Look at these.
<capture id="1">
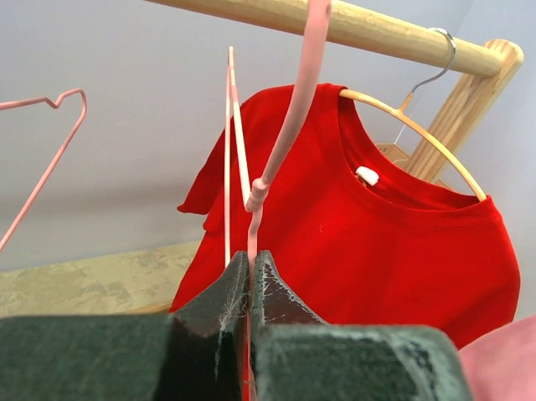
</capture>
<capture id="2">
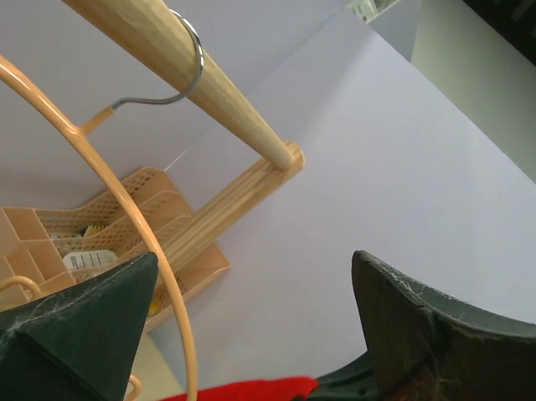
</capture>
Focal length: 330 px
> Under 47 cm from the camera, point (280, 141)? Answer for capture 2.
Yes
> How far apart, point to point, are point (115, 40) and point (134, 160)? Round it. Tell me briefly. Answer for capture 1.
Approximately 20 cm.
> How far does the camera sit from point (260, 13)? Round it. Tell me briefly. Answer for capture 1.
Maybe 20 cm.
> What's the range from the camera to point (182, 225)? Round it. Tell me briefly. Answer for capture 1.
Maybe 75 cm.
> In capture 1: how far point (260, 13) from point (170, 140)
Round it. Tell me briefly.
Around 44 cm.
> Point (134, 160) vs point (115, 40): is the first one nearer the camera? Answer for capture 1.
No
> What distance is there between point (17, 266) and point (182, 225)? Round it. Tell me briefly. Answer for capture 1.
My estimate is 32 cm.
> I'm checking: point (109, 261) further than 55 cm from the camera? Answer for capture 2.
Yes
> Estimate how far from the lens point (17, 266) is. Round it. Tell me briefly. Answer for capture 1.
The depth is 61 cm.
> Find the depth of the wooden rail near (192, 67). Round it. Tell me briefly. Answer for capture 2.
Around 17 cm.
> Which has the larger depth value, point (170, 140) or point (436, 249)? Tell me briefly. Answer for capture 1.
Point (170, 140).
